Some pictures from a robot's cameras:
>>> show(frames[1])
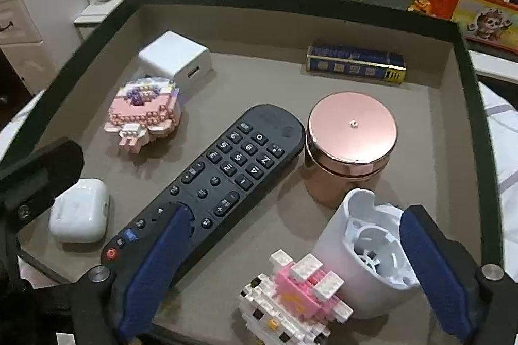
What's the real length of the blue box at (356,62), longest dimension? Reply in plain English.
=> I'd guess 81 mm.
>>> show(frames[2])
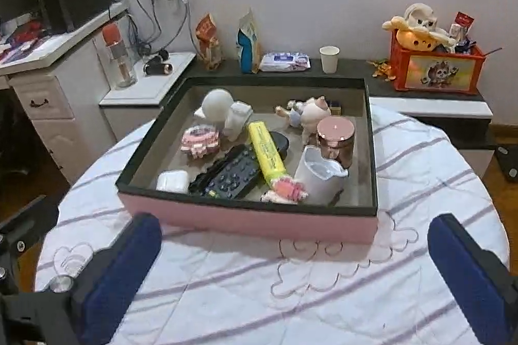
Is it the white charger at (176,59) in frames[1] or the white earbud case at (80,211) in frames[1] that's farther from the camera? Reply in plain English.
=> Probably the white charger.
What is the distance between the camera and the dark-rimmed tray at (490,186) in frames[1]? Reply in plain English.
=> Looks like 136 mm.
